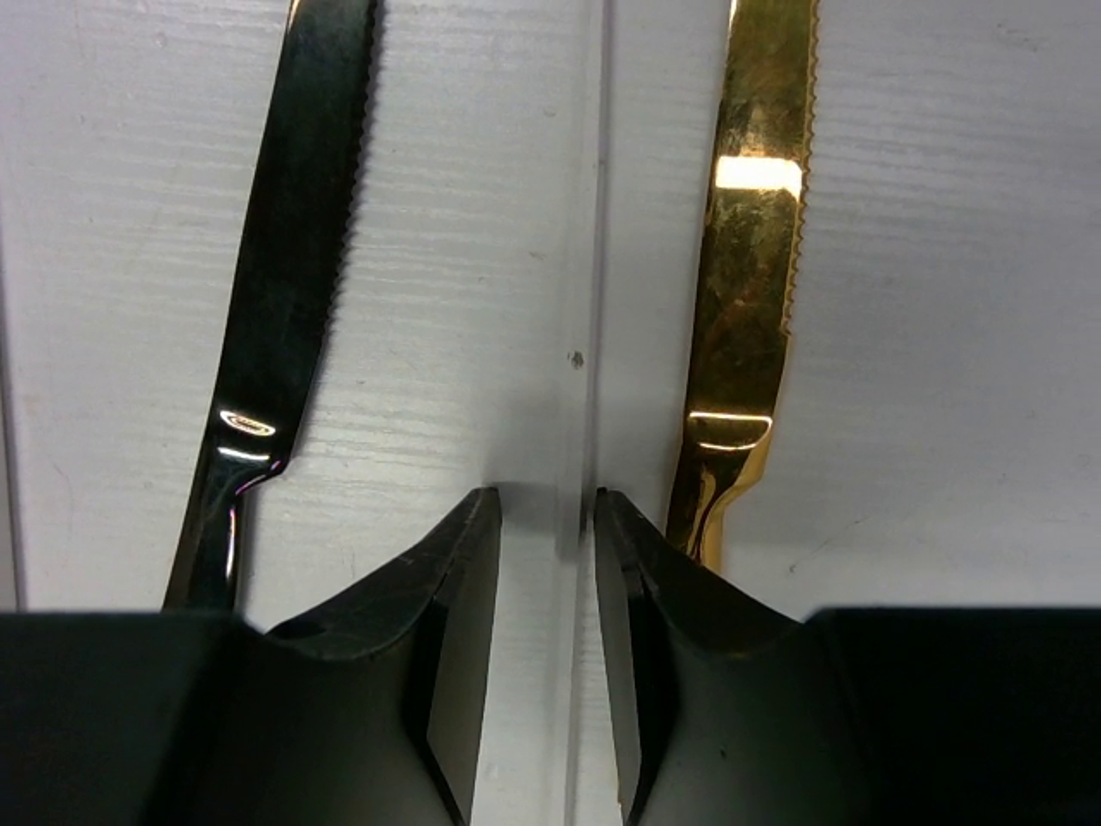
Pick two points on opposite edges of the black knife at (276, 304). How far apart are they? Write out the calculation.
Physical size ≈ 2.0 cm
Opposite edges: (232, 295), (330, 316)
Apparent size = sqrt((330 - 232)^2 + (316 - 295)^2) = 100 px
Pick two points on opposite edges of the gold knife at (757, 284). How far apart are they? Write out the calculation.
Physical size ≈ 1.8 cm
Opposite edges: (699, 277), (791, 288)
Apparent size = sqrt((791 - 699)^2 + (288 - 277)^2) = 93 px
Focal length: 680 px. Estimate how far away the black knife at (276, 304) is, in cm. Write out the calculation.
Distance from the camera = focal length * physical size / apparent size = 680 * 2.0 / 100 = 13.6 cm
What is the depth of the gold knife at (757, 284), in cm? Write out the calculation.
Distance from the camera = focal length * physical size / apparent size = 680 * 1.8 / 93 = 13.2 cm
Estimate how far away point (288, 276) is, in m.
0.132
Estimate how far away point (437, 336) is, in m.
0.137
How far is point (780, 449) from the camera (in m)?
0.143
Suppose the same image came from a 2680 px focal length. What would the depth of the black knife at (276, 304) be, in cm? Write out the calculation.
Distance from the camera = focal length * physical size / apparent size = 2680 * 2.0 / 100 = 53.6 cm
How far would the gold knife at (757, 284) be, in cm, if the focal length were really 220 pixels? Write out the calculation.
Distance from the camera = focal length * physical size / apparent size = 220 * 1.8 / 93 = 4.3 cm
